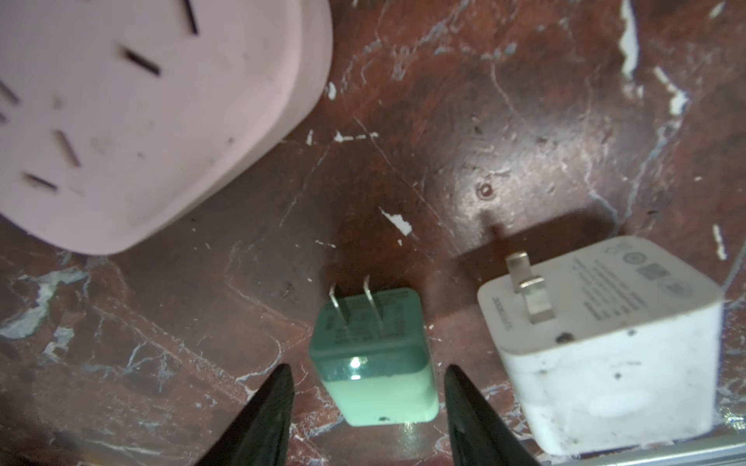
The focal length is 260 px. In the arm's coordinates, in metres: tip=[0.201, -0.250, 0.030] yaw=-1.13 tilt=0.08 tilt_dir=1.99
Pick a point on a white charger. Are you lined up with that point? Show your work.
White charger: at (601, 342)
Where the gripper would land: (369, 383)
Gap right in the picture ≈ 0.063 m
Gap up in the picture ≈ 0.031 m
Picture right, in the arm's axes = (cos(yaw), sin(yaw)) = (cos(-1.13), sin(-1.13)) = (0.427, -0.904)
Picture up, in the arm's axes = (-sin(yaw), cos(yaw)) = (0.904, 0.427)
Move = gap right × picture right + gap up × picture up = 0.063 × (0.427, -0.904) + 0.031 × (0.904, 0.427) = (0.055, -0.044) m
Goal = tip + move = (0.201, -0.250) + (0.055, -0.044) = (0.256, -0.294) m
Length of the move = √(0.055² + (-0.044)²) = 0.070 m
Lined up (within 0.02 m)? 0.070 ≥ 0.02, so no
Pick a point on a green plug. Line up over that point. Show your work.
Green plug: at (373, 360)
Where the gripper would land: (369, 383)
Gap right in the picture ≈ 0.002 m
Gap up in the picture ≈ 0.013 m
Picture right, in the arm's axes = (cos(yaw), sin(yaw)) = (cos(-1.13), sin(-1.13)) = (0.427, -0.904)
Picture up, in the arm's axes = (-sin(yaw), cos(yaw)) = (0.904, 0.427)
Move = gap right × picture right + gap up × picture up = 0.002 × (0.427, -0.904) + 0.013 × (0.904, 0.427) = (0.013, 0.004) m
Goal = tip + move = (0.201, -0.250) + (0.013, 0.004) = (0.214, -0.246) m
Length of the move = √(0.013² + 0.004²) = 0.014 m
Already lined up (within 0.02 m)? 0.014 < 0.02, so yes
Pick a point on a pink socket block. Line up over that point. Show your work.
Pink socket block: at (140, 113)
Where the gripper would land: (369, 383)
Gap right in the picture ≈ -0.046 m
Gap up in the picture ≈ 0.083 m
Picture right, in the arm's axes = (cos(yaw), sin(yaw)) = (cos(-1.13), sin(-1.13)) = (0.427, -0.904)
Picture up, in the arm's axes = (-sin(yaw), cos(yaw)) = (0.904, 0.427)
Move = gap right × picture right + gap up × picture up = -0.046 × (0.427, -0.904) + 0.083 × (0.904, 0.427) = (0.055, 0.077) m
Goal = tip + move = (0.201, -0.250) + (0.055, 0.077) = (0.256, -0.173) m
Length of the move = √(0.055² + 0.077²) = 0.095 m
Already lined up (within 0.02 m)? 0.095 ≥ 0.02, so no
